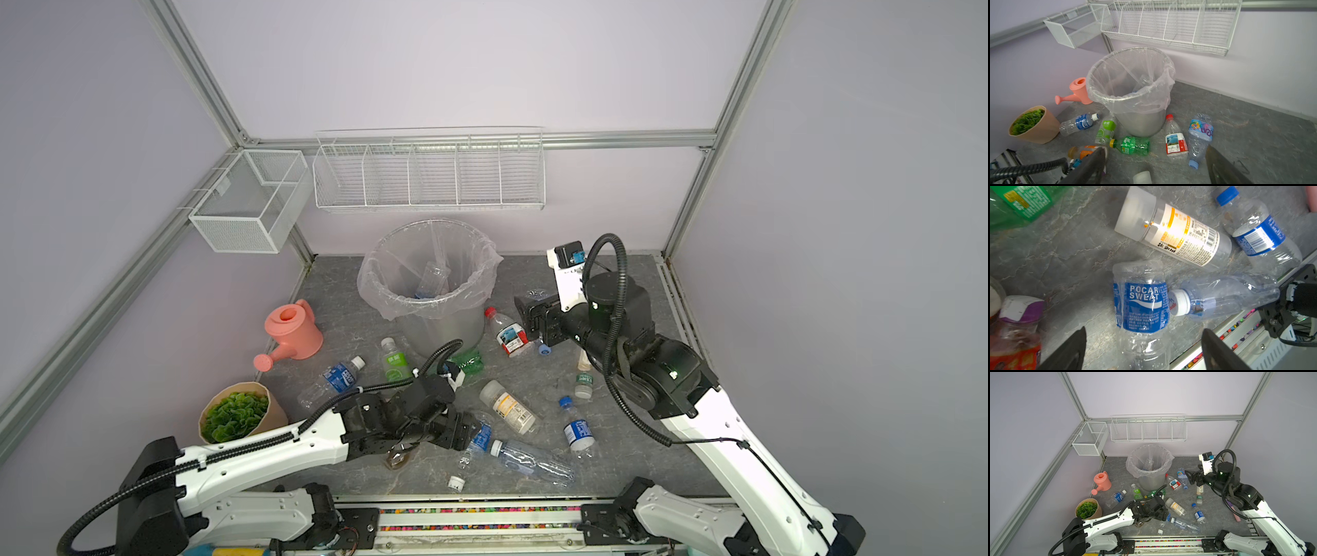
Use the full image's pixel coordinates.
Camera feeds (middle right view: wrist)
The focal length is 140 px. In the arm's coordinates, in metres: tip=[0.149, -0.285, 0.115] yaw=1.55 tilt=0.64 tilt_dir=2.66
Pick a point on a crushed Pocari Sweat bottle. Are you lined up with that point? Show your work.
Crushed Pocari Sweat bottle: at (1140, 308)
Going straight down, the gripper lands at: (1123, 315)
Gap right in the image ≈ 0.016 m
Gap up in the image ≈ 0.007 m
Image right, in the arm's axes = (cos(yaw), sin(yaw)) = (cos(1.55), sin(1.55)) = (0.021, 1.000)
Image up, in the arm's axes = (-sin(yaw), cos(yaw)) = (-1.000, 0.021)
Move = gap right × image right + gap up × image up = 0.016 × (0.021, 1.000) + 0.007 × (-1.000, 0.021) = (-0.007, 0.016) m
Target = tip + move = (0.149, -0.285) + (-0.007, 0.016) = (0.142, -0.269) m
Distance to move = √((-0.007)² + 0.016²) = 0.017 m
Lined up (within 0.02 m)? 0.017 < 0.02, so yes
